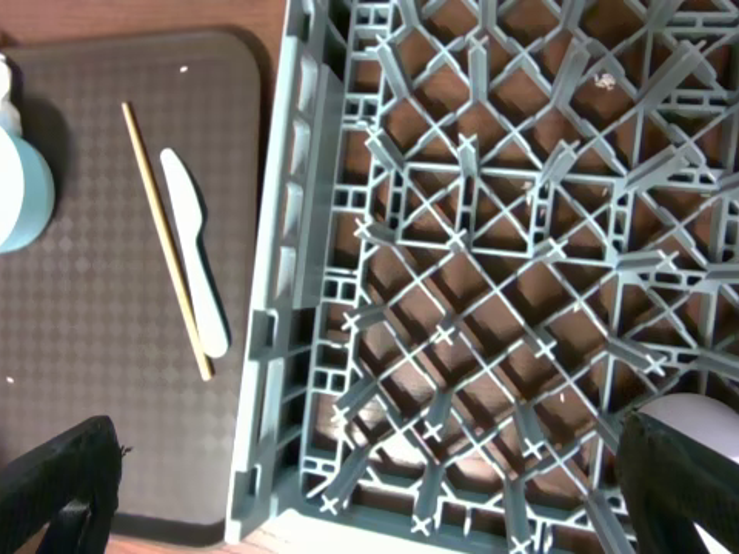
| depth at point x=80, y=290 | 17.0 inches. |
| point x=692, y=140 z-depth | 12.1 inches. |
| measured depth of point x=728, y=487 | 2.5 inches. |
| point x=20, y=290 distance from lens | 17.6 inches. |
